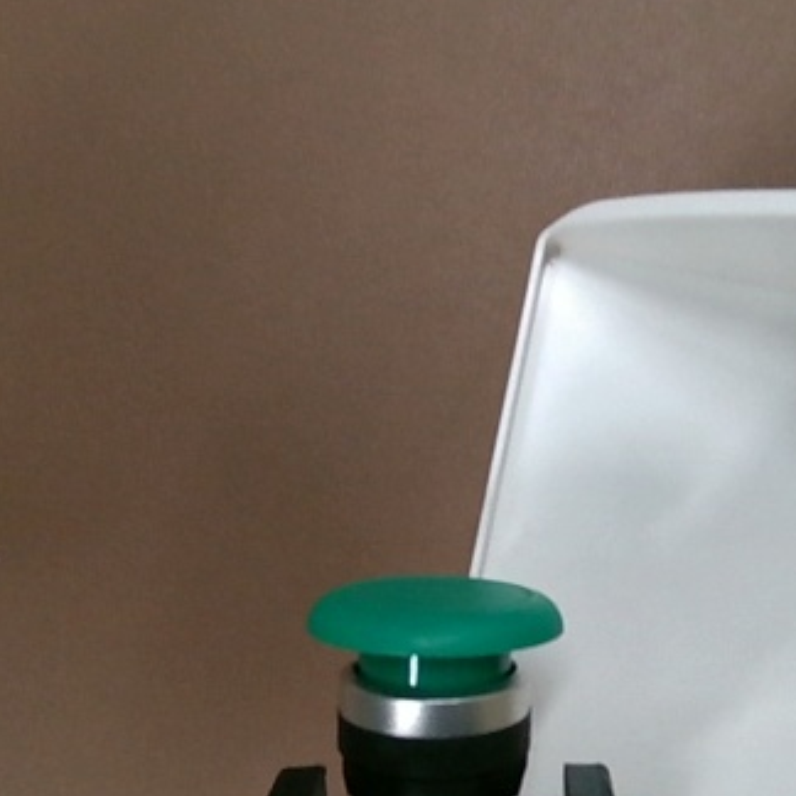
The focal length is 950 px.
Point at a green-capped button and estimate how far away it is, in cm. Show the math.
Pixel: (431, 635)
Edges: (315, 636), (556, 636)
Span in the image = 556 - 315 = 241 px
Real span ~ 3.5 cm
Distance from the camera = focal length * real span / span in the image = 950 * 3.5 / 241 = 13.8 cm
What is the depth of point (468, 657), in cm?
13.6
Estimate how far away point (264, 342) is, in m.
0.29
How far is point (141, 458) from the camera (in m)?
0.29
